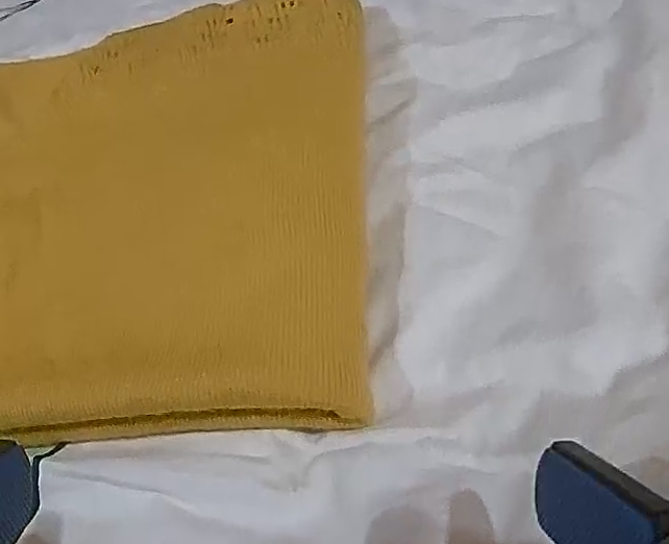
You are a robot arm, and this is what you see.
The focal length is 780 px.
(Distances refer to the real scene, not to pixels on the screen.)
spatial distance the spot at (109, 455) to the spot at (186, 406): 2.9 cm
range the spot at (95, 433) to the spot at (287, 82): 15.0 cm
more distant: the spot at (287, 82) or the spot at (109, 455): the spot at (287, 82)
